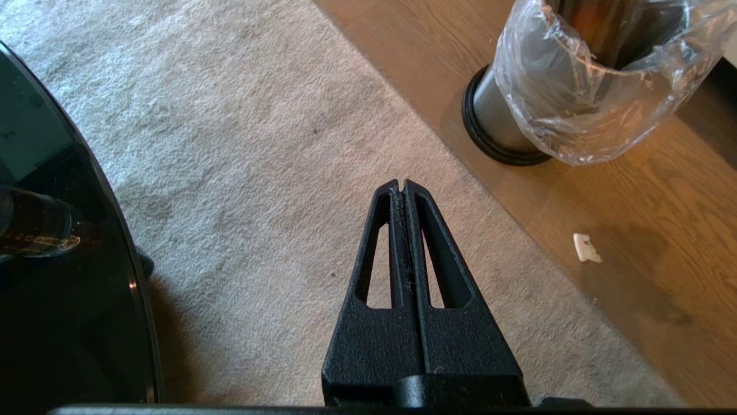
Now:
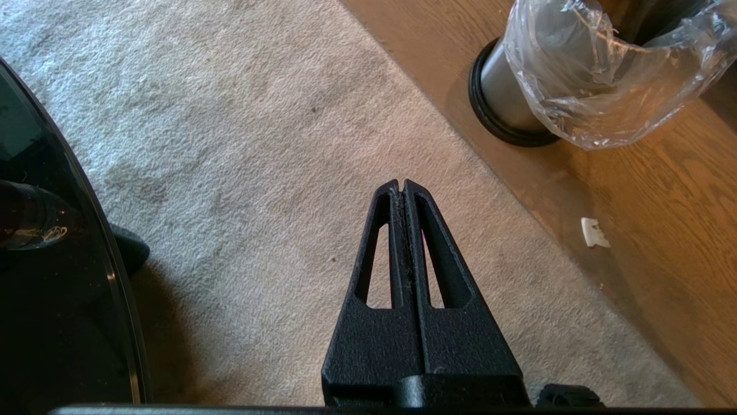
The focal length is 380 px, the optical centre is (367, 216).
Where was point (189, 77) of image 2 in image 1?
[197, 101]
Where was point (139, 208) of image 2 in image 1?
[145, 224]
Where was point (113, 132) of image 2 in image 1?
[122, 152]
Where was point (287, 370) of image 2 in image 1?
[286, 385]
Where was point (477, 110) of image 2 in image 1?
[470, 131]
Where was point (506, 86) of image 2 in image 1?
[498, 109]
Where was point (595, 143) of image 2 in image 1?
[581, 159]
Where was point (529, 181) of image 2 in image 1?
[522, 199]
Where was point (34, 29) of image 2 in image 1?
[53, 57]
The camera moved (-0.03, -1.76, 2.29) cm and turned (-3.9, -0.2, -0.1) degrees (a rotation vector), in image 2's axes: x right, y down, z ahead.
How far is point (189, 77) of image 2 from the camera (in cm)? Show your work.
Same point in image 1: (197, 101)
Lens distortion: small
With the camera's turn undone = (197, 101) rotated by (3.9, 0.2, 0.1) degrees = (195, 72)
Disparity in x = 195 - 189 = 6 px, too small to triangulate
Estimated depth ≈ 72.1 cm
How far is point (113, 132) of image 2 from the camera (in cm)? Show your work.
Same point in image 1: (122, 152)
Lens distortion: small
With the camera's turn undone = (122, 152) rotated by (3.9, 0.2, 0.1) degrees = (121, 125)
Disparity in x = 121 - 113 = 8 px, too small to triangulate
Estimated depth ≈ 70.0 cm
